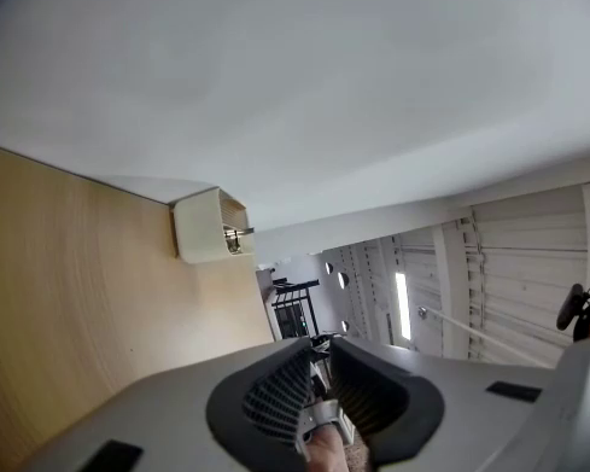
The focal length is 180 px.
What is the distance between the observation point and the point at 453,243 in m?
1.48

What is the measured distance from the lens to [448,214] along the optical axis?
4.188 feet

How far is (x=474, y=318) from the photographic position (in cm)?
137.3

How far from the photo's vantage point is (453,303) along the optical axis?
1.47 metres

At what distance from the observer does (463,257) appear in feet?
4.82

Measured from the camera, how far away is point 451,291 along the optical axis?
1472 mm

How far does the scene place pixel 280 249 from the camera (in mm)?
1300

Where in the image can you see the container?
(210,225)

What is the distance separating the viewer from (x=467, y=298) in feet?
4.77
